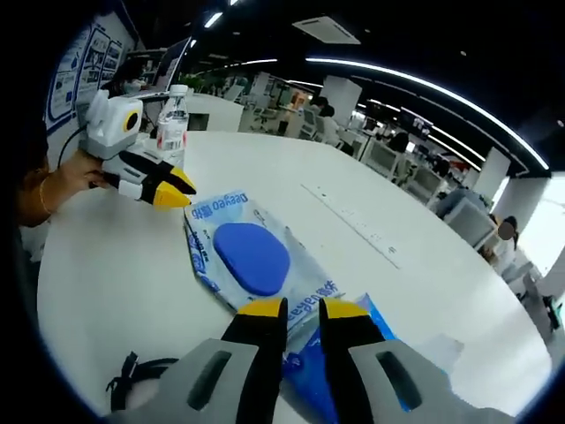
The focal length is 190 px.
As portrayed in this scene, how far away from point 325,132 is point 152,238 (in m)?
3.14

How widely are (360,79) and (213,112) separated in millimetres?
4987

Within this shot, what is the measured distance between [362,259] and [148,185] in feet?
1.07

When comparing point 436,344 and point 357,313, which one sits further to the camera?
point 436,344

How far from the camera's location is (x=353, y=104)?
15.467ft

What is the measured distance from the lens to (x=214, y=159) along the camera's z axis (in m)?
0.42

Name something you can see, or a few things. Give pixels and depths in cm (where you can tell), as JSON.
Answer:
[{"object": "clear water bottle", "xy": [174, 119]}, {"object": "coiled black cable", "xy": [132, 389]}, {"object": "flat white-and-blue wipes packet", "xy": [302, 267], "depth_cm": 21.7}, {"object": "blue plastic bag", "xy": [307, 360], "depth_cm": 10.5}]

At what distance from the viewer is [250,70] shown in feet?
13.63

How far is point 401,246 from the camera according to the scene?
37.1cm

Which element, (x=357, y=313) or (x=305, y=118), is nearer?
(x=357, y=313)

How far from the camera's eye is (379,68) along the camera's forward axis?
3.22 m

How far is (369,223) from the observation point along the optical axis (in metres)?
0.41

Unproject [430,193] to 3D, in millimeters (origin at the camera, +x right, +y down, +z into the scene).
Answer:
(2037, -351, 2437)

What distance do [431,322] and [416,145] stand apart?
14.926 ft

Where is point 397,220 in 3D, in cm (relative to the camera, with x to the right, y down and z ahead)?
(27.5, 1.5, 48.4)

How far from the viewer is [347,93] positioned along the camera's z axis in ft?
14.95

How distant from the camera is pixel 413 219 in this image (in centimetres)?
54.3

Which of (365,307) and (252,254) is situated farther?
(252,254)
